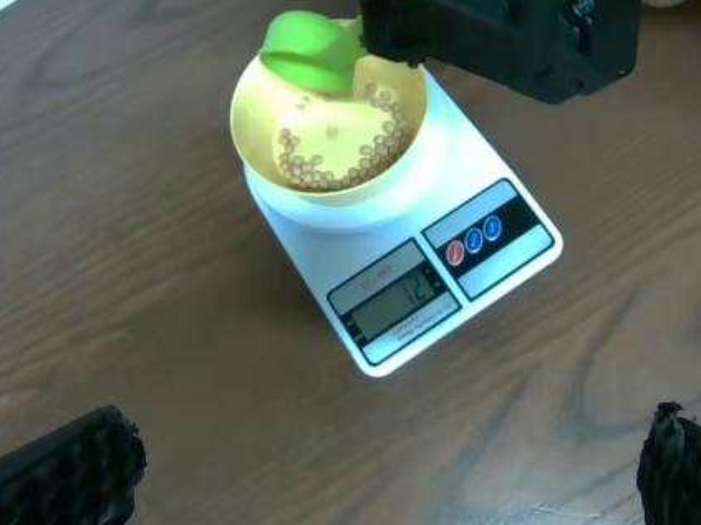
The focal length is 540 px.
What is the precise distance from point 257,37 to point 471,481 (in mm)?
374

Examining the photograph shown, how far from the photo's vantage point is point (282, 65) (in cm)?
25.4

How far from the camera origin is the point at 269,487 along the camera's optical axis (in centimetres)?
33.4

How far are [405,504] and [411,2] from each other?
284mm

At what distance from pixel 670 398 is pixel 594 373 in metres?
0.045

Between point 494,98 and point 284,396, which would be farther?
point 494,98

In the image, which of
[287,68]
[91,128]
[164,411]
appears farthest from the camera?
[91,128]

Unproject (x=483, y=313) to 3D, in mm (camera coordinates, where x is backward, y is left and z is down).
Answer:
(-341, -86, 33)

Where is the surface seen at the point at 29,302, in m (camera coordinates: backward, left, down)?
(-0.410, 0.233, 0.029)

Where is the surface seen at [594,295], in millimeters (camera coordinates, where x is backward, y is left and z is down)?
(-331, -155, 21)

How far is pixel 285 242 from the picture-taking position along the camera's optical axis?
0.356 m

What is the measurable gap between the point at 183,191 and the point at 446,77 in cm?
21.7

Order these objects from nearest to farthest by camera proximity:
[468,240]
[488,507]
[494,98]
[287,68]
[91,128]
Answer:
1. [287,68]
2. [488,507]
3. [468,240]
4. [494,98]
5. [91,128]

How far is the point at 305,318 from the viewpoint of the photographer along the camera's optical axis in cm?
36.4

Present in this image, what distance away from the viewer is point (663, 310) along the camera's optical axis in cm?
31.9

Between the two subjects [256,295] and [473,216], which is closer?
[473,216]

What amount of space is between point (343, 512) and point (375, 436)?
1.85 inches

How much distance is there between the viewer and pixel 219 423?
35.4 centimetres

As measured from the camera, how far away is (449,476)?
315 millimetres

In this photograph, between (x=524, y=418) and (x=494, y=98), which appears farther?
(x=494, y=98)

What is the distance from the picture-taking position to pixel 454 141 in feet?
1.175

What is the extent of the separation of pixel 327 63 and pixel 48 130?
1.045 ft

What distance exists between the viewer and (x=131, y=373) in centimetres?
37.6
